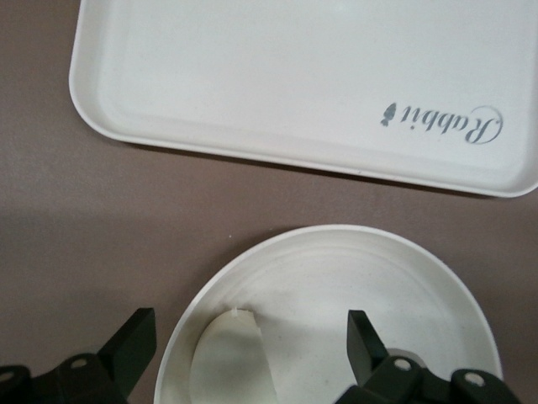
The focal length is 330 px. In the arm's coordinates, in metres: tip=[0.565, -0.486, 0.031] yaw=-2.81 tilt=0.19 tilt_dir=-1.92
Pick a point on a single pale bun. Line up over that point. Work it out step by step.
Single pale bun: pixel (231, 358)
Where the gripper would land: (249, 322)
Error right in the picture ≈ -0.010 m
Error up in the picture ≈ -0.014 m
Picture right, in the arm's axes = (cos(yaw), sin(yaw)) = (cos(-2.81), sin(-2.81)) = (-0.946, -0.326)
Picture up, in the arm's axes = (-sin(yaw), cos(yaw)) = (0.326, -0.946)
Move = error right × picture right + error up × picture up = -0.010 × (-0.946, -0.326) + (-0.014) × (0.326, -0.946) = (0.005, 0.017) m
Goal = tip + move = (0.565, -0.486) + (0.005, 0.017) = (0.570, -0.469) m
Length of the move = √(0.005² + 0.017²) = 0.018 m
Lined up before the move (within 0.02 m)? 0.018 < 0.02, so yes
